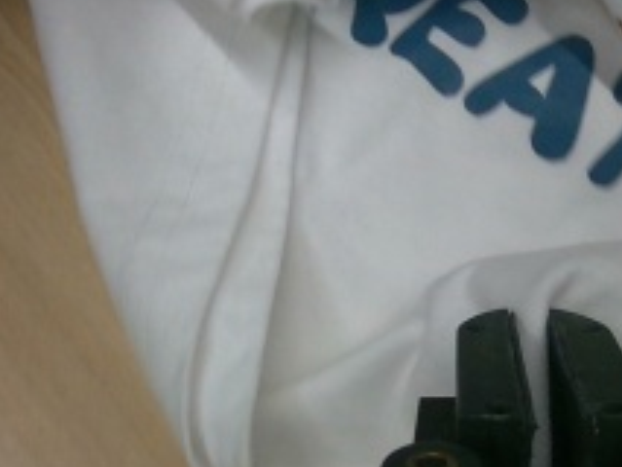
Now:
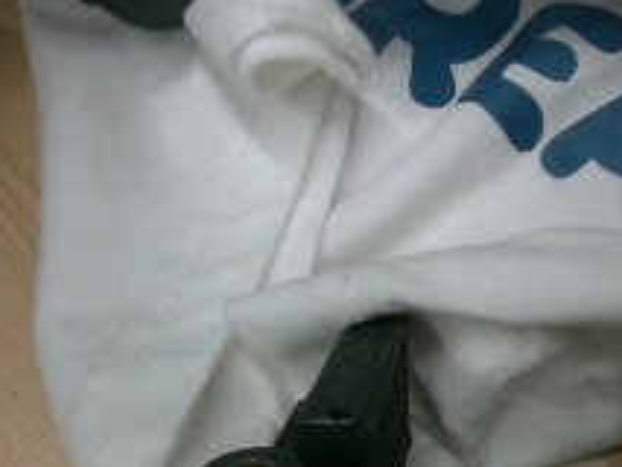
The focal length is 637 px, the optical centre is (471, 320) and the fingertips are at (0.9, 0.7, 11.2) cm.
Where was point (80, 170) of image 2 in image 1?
[85, 87]
